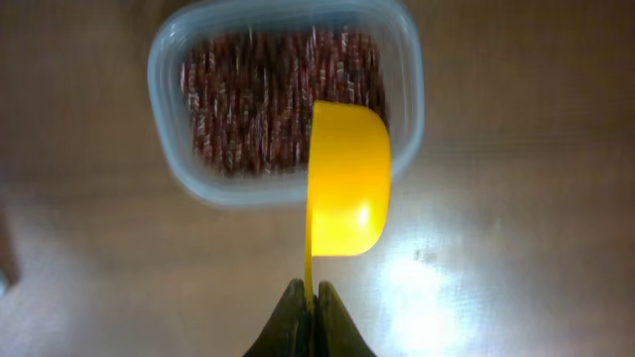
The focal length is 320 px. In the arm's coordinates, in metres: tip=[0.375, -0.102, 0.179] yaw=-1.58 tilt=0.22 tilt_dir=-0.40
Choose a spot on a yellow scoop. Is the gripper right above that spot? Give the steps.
Yellow scoop: at (349, 157)
Where the gripper would land: (300, 193)
Offset right in the image ≈ 0.012 m
Offset up in the image ≈ 0.038 m
Image right, in the arm's axes = (cos(yaw), sin(yaw)) = (cos(-1.58), sin(-1.58)) = (-0.009, -1.000)
Image up, in the arm's axes = (-sin(yaw), cos(yaw)) = (1.000, -0.009)
Move = offset right × image right + offset up × image up = 0.012 × (-0.009, -1.000) + 0.038 × (1.000, -0.009) = (0.038, -0.012) m
Goal = tip + move = (0.375, -0.102) + (0.038, -0.012) = (0.413, -0.114) m
Distance to move = √(0.038² + (-0.012)²) = 0.040 m
Lined up (within 0.02 m)? 0.040 ≥ 0.02, so no
